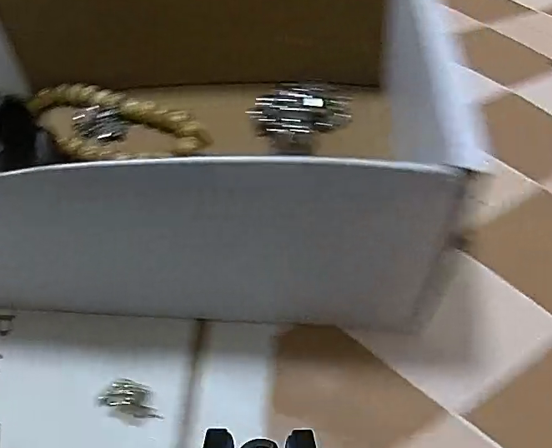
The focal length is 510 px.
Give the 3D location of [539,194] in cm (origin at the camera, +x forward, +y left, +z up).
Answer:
(18.1, -10.1, 1.5)

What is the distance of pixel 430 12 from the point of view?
130mm

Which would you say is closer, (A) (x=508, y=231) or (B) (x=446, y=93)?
(B) (x=446, y=93)

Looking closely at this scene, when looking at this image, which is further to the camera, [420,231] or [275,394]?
[275,394]

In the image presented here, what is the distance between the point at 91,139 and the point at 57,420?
11.9 cm

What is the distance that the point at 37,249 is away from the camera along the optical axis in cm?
12.9

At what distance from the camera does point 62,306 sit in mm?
158

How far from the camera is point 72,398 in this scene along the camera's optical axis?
14.3cm

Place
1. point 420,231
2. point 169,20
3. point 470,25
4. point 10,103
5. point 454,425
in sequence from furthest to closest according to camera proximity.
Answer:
point 470,25 > point 169,20 > point 10,103 > point 454,425 > point 420,231

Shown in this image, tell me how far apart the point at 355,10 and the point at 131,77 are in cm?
10.3

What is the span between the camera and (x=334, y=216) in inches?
4.27

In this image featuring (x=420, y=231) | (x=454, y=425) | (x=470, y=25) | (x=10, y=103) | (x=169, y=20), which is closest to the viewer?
(x=420, y=231)

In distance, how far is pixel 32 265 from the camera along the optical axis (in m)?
0.137

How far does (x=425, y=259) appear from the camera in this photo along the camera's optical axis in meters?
0.118

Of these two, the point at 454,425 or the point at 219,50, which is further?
the point at 219,50

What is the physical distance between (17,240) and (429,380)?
0.403 ft

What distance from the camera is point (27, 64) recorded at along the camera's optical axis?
0.216 m

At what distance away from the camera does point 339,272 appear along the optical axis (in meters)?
0.128

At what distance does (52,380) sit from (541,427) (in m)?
0.152

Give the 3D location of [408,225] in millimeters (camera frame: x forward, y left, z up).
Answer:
(108, -28, 0)

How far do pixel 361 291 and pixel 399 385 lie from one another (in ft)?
0.106

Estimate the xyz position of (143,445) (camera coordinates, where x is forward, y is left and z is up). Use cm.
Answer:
(13.3, 3.8, -6.3)

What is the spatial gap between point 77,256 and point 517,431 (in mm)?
134
